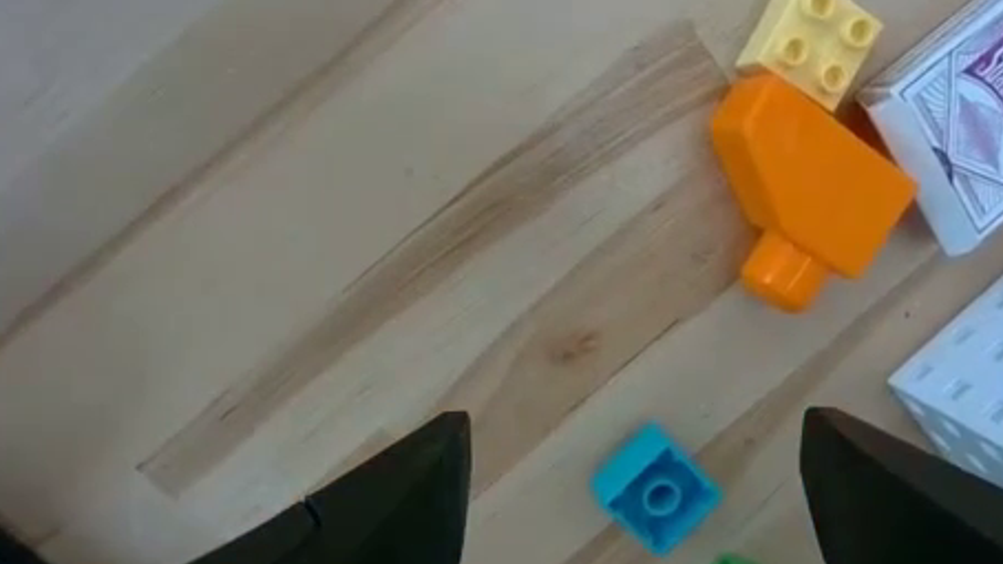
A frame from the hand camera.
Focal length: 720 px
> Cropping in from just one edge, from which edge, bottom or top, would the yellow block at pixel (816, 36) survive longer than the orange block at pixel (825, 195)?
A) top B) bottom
B) bottom
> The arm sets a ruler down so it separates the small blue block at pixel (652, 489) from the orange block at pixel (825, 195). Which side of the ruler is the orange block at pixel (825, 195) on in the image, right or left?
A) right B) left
A) right
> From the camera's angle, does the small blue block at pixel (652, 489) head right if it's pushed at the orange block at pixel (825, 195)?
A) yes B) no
A) yes
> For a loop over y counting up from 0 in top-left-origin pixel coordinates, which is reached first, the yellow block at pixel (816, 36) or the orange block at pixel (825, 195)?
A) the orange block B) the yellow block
B) the yellow block
